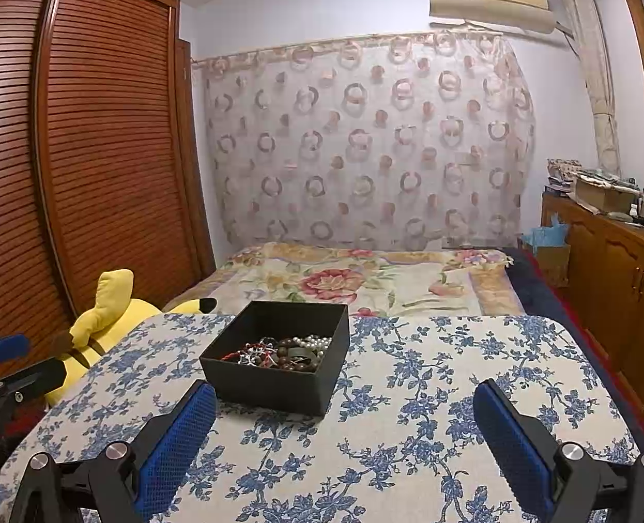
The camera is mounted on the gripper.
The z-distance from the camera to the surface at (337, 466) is 0.22 m.
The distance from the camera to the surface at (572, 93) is 1.48 m.
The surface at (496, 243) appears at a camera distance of 1.99 m.
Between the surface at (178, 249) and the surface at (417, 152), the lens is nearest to the surface at (178, 249).
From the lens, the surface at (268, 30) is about 1.86 m away.
